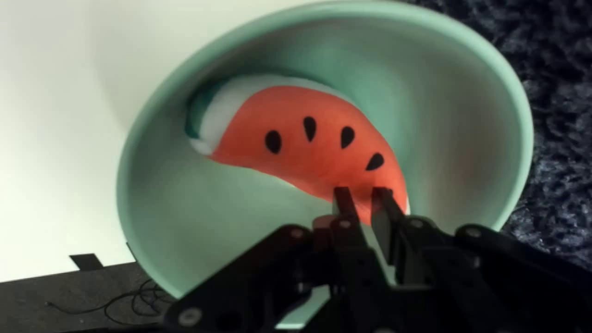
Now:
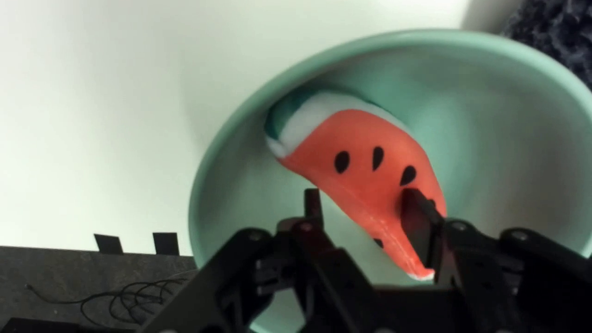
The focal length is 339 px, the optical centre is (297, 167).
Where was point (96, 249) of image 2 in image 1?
[76, 268]
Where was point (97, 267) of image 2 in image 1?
[110, 272]
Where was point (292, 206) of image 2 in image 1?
[250, 194]
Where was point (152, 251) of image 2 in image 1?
[132, 259]
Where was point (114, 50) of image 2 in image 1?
[25, 74]
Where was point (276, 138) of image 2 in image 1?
[198, 137]
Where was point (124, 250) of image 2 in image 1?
[103, 265]
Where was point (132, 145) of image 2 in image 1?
[78, 164]
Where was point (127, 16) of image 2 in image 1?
[27, 36]
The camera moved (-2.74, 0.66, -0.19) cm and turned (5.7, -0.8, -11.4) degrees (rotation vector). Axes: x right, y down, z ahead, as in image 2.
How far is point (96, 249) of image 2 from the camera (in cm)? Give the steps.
Match in image 1: (76, 268)
Lens distortion: small
Corrected for the turn = (76, 268) rotated by (-5.7, 0.8, 11.4) degrees = (57, 258)
Parallax in x = 57 − 96 = -39 px
Pixels from centre = 57 − 297 = -240 px
Depth = (focal length × move right − pixels from centre × move ahead) ÷ parallax = (339 × (-2.74) − (-240) × (-0.19)) ÷ (-39) = (-928.86 − 45.6) ÷ (-39) = -974.46 ÷ (-39) = 25.0 cm
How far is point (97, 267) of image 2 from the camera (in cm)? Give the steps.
Match in image 1: (110, 272)
Lens distortion: small
Corrected for the turn = (110, 272) rotated by (-5.7, 0.8, 11.4) degrees = (90, 269)
Parallax in x = 90 − 97 = -7 px, too small to triangulate
Estimated depth ≈ 126.8 cm
